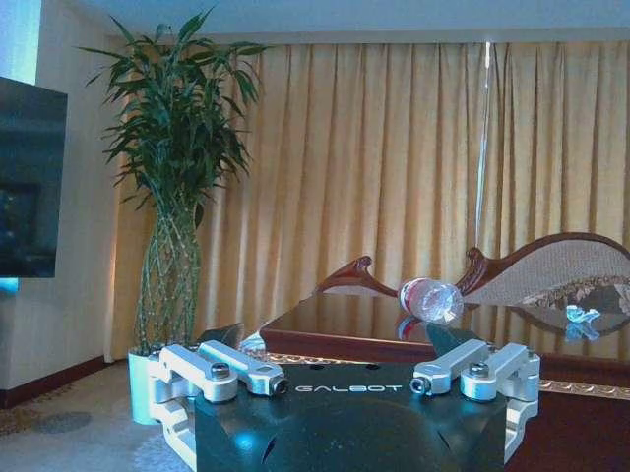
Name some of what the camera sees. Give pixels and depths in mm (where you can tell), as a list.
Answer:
- bottle (430,300): 551 mm
- white scrap (581,315)

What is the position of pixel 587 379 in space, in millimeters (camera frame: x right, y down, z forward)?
(298, 153, 426)

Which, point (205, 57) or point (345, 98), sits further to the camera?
point (345, 98)

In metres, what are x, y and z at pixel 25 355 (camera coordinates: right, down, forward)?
(-1.601, 0.628, 2.096)

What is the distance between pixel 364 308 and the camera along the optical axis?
2.225 ft

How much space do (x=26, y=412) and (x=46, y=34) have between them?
6.675 feet

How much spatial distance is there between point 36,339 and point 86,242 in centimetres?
64.9

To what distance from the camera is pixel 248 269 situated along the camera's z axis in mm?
2632

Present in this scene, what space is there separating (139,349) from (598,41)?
10.835 ft

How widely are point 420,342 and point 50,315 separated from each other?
8.122 ft

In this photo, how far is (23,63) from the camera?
2079 mm

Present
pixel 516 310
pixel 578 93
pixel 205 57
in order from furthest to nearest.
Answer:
pixel 578 93
pixel 205 57
pixel 516 310

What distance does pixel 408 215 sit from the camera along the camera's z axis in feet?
8.336

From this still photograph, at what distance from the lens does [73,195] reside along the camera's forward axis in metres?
2.380

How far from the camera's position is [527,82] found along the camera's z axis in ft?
8.233

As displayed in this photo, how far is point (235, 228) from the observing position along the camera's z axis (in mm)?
2664

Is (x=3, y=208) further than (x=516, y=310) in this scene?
Yes

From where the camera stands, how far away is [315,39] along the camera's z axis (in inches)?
102.35
